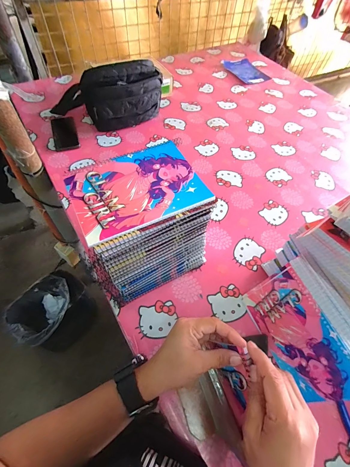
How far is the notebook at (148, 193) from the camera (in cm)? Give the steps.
Endpoints: (75, 213), (192, 168)
True size ≈ 19.7 cm
Size in pixels = √((192 - 75)² + (213 - 168)²) = 125 px
Focal length ≈ 230 px
Distance from the camera = focal length · true size / size in pixels = 230 · 19.7 / 125 = 36.2 cm
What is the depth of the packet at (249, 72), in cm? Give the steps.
Endpoints: (222, 61), (270, 79)
True size ≈ 25.3 cm
Size in pixels = √((270 - 222)² + (79 - 61)²) = 51 px
Distance from the camera = focal length · true size / size in pixels = 230 · 25.3 / 51 = 114.1 cm
